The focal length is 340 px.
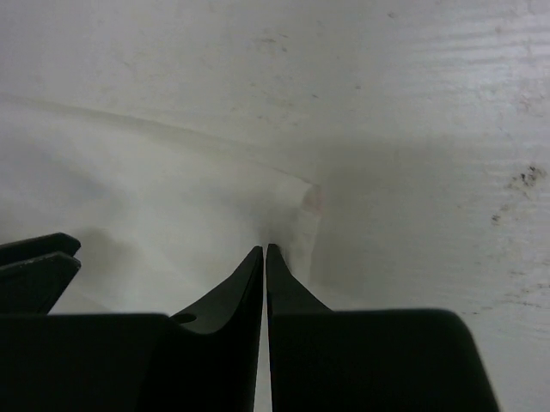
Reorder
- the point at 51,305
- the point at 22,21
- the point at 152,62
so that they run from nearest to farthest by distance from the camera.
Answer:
the point at 51,305, the point at 152,62, the point at 22,21

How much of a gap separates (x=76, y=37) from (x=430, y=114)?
0.205m

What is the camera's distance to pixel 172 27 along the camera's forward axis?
0.560 ft

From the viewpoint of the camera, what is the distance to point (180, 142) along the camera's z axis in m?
0.184

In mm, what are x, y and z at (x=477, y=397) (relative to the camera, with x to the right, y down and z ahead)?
(17, 16, 29)

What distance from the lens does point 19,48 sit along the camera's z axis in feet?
0.741

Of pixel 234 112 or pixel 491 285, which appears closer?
pixel 491 285

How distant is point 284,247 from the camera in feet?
0.556

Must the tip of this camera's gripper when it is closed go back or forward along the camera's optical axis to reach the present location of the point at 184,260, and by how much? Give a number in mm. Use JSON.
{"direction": "forward", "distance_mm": 51}

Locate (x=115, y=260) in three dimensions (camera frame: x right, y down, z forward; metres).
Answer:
(-0.109, 0.035, 0.228)

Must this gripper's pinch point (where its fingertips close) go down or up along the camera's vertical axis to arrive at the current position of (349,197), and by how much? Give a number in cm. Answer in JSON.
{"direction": "up", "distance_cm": 2.4}

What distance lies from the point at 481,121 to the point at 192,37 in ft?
0.446

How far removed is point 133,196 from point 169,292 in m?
0.064

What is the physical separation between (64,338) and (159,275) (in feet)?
0.621

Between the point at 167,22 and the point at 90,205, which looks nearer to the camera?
the point at 167,22

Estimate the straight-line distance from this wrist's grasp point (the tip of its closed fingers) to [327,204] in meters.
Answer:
0.036

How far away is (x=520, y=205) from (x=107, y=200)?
221mm

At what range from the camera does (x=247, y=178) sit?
0.559 feet

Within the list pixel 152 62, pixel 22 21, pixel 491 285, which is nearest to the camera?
pixel 491 285

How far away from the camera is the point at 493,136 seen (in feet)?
0.400

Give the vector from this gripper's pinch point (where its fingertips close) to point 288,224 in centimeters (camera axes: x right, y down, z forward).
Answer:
(1.1, -1.2, 1.7)

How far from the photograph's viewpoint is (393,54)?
0.428 ft

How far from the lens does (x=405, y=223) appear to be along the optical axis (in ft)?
0.465

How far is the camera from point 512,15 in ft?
0.370

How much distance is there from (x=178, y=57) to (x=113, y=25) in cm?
4.9

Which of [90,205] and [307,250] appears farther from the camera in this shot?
[90,205]

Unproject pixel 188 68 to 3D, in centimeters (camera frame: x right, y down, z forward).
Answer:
(-4.5, -7.2, 17.2)
